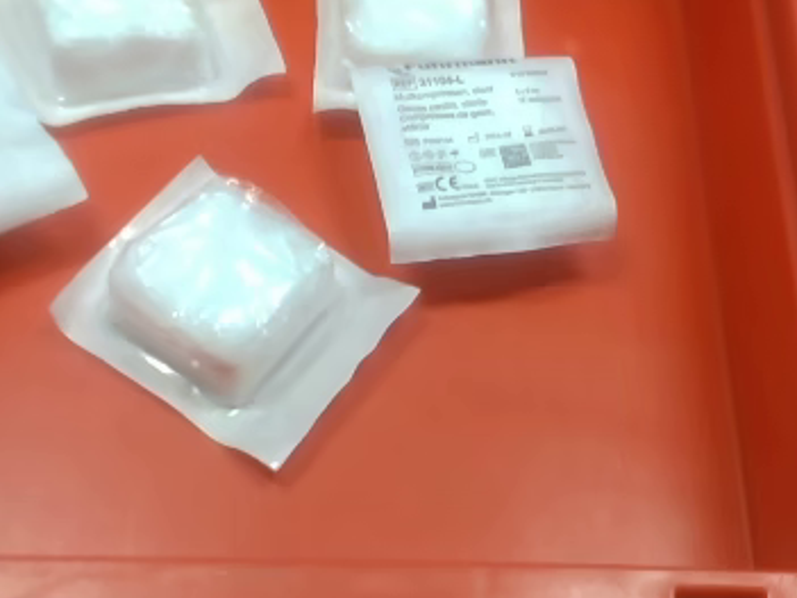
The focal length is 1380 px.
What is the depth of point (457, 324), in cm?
42.5
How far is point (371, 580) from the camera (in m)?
0.302
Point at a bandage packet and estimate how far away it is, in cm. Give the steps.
Position in the image: (212, 301)
Edge pixels: (164, 401), (292, 216)
Apparent size = sqrt((292 - 164)^2 + (401 - 216)^2) = 225 px
Real size ≈ 6.5 cm
Depth = focal length * real size / apparent size = 1380 * 6.5 / 225 = 39.9 cm
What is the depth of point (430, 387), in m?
0.414
